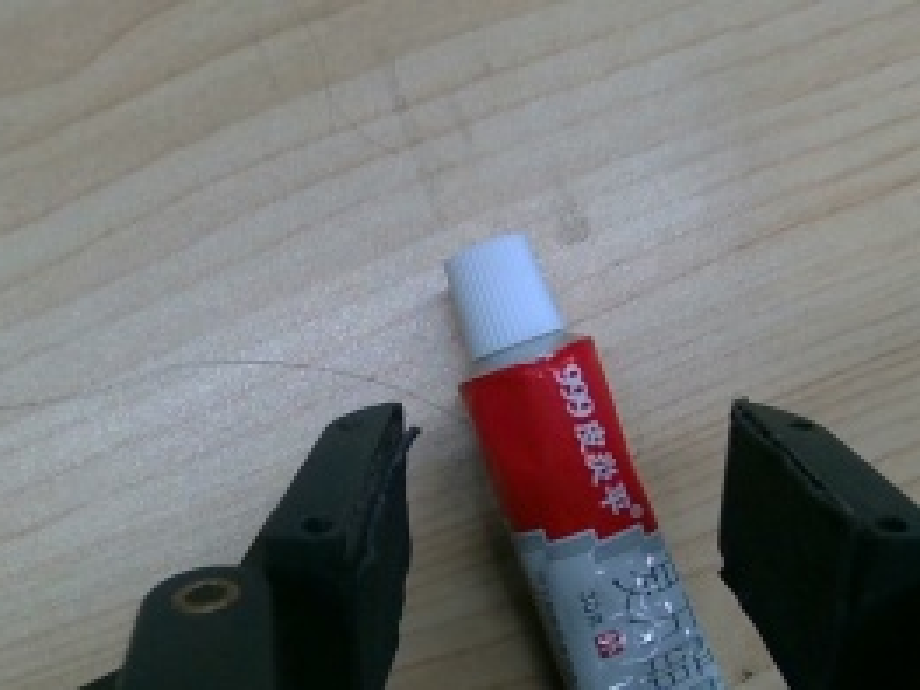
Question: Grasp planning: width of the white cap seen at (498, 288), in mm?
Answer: Maybe 13 millimeters.

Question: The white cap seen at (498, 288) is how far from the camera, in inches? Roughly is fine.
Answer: Somewhere near 4 inches.

